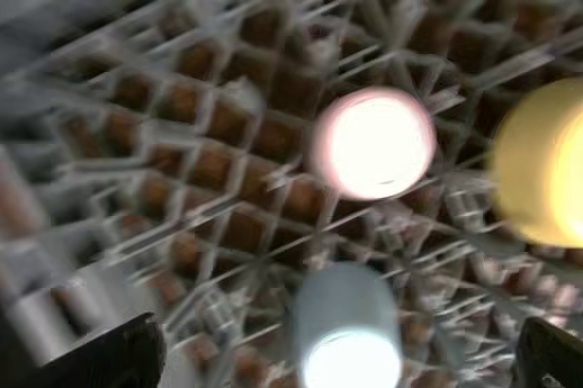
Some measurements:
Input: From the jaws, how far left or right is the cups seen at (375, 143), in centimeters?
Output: Right 2.0cm.
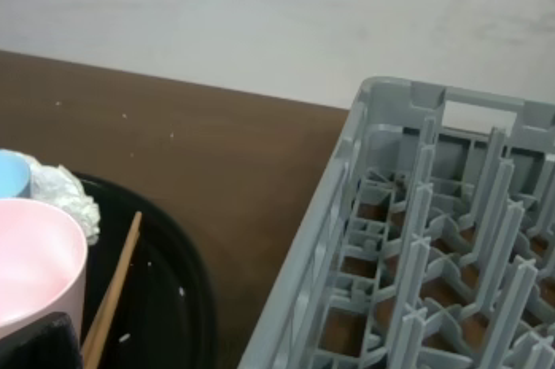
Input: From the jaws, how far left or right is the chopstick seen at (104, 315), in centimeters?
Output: Left 12.7cm.
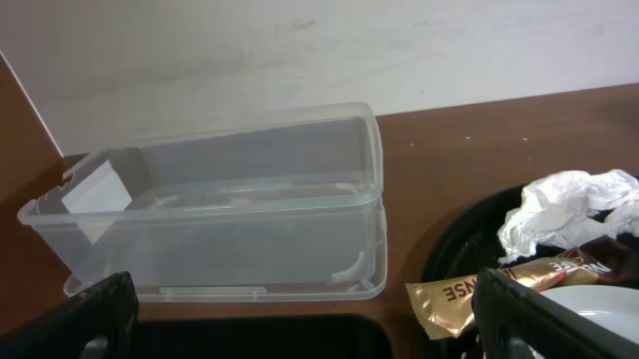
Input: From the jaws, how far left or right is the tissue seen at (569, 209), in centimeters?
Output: Right 23.7cm.
